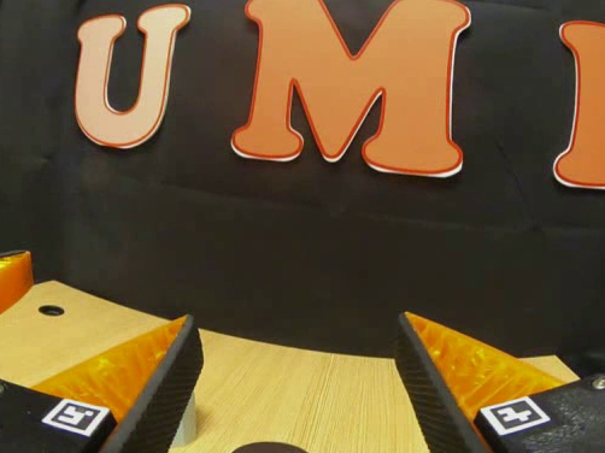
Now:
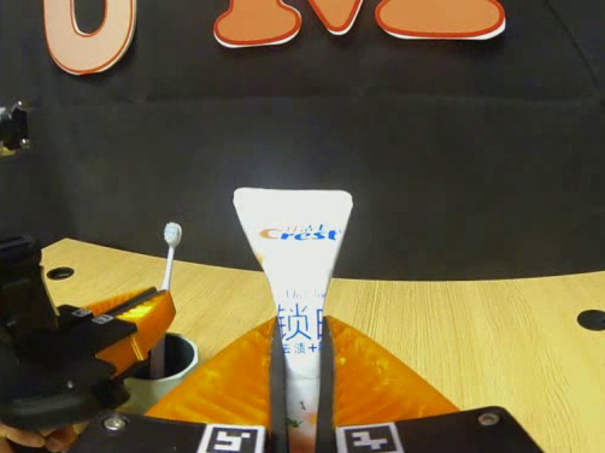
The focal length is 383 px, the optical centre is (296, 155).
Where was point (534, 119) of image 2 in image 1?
[475, 238]
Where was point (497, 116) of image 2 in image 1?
[445, 234]
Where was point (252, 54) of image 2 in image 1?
[259, 165]
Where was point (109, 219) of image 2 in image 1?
[103, 274]
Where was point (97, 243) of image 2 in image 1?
[85, 291]
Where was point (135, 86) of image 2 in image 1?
[152, 168]
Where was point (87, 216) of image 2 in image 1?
[83, 267]
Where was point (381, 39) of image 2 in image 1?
[363, 168]
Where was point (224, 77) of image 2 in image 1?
[232, 177]
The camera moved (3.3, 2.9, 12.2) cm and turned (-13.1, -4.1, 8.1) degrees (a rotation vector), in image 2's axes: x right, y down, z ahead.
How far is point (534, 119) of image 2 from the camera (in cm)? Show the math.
In image 1: (475, 238)
Lens distortion: too large to triangulate
Estimated depth ≈ 38.8 cm
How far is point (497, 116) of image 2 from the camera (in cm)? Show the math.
In image 1: (445, 234)
Lens distortion: too large to triangulate
Estimated depth ≈ 40.2 cm
